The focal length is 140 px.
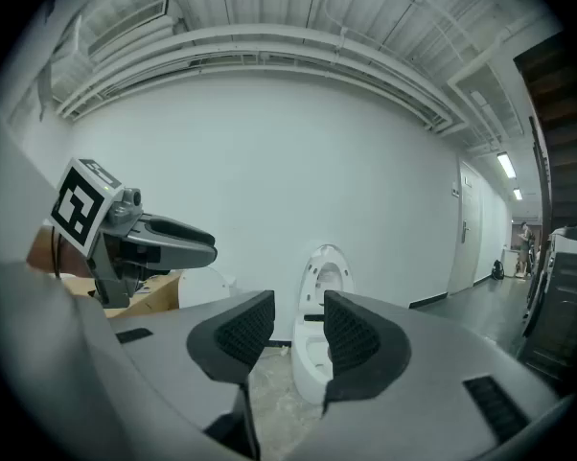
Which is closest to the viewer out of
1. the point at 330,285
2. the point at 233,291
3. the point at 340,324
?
the point at 340,324

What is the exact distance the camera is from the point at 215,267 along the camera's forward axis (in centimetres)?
106.4

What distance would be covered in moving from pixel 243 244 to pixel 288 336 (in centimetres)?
89.9

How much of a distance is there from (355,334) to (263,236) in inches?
40.90

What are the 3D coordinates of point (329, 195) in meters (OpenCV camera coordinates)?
(0.324, -0.283, 1.106)

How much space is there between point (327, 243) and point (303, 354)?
0.782 m

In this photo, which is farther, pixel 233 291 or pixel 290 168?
pixel 290 168

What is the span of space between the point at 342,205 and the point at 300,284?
0.717 metres

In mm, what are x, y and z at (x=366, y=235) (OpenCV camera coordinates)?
(667, 46, 1145)

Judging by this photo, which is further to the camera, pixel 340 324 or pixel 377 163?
pixel 377 163

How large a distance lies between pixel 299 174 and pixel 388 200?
85.7cm

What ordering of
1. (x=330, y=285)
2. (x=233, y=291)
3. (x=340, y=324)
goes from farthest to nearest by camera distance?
(x=330, y=285) → (x=233, y=291) → (x=340, y=324)

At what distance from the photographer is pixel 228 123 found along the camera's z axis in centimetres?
101.6

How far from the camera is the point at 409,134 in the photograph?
114.4cm

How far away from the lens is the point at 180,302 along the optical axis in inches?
32.37

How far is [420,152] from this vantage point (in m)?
1.166

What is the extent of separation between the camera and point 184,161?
100.4 centimetres

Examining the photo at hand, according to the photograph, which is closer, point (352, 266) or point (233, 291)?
point (233, 291)

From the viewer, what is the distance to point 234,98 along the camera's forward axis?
100.0 cm

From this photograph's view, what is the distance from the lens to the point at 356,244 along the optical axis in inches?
44.88

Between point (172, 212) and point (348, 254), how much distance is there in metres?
1.497

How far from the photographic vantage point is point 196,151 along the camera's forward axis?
1009mm

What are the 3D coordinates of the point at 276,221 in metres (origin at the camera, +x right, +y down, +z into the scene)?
(-0.090, -0.065, 1.085)
